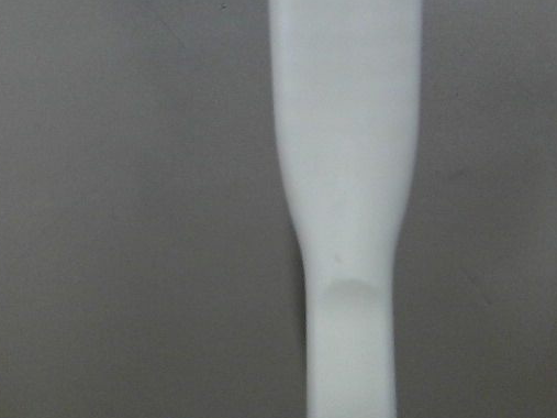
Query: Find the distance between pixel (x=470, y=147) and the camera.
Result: Roughly 26.2 cm
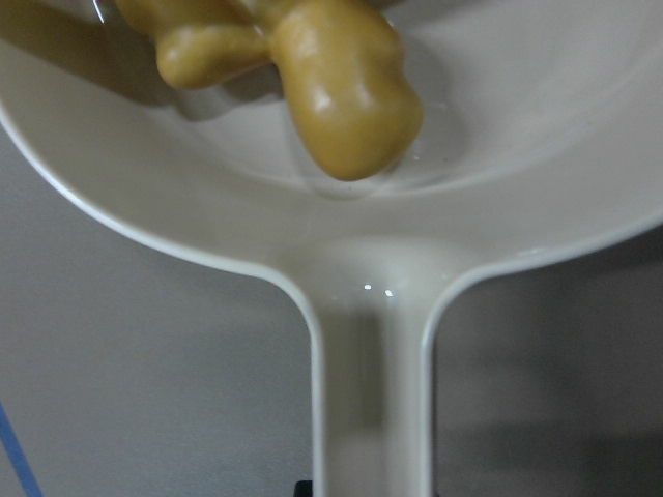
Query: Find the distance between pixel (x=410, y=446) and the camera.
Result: Roughly 12.2 cm
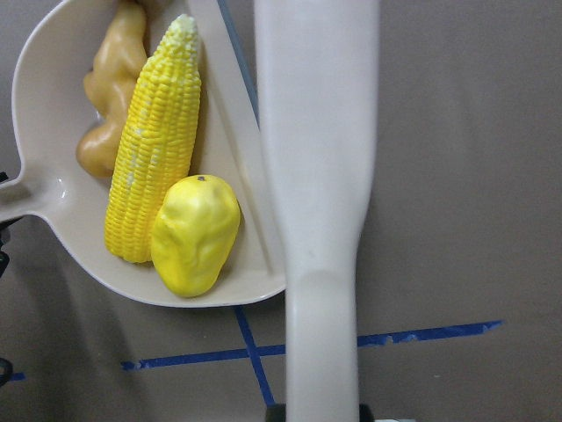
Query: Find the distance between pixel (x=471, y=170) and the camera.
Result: Roughly 29.0 cm
